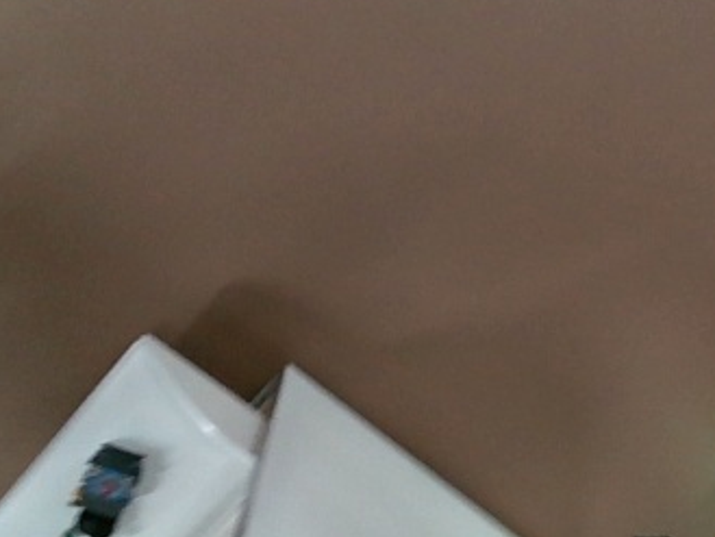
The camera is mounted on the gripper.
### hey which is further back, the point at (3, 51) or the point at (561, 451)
The point at (561, 451).

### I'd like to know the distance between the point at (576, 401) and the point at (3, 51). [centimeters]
52.3 cm.

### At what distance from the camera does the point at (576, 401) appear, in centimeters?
70.6 cm.

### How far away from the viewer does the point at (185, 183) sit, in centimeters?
65.5 cm.

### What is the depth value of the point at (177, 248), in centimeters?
67.3 cm.

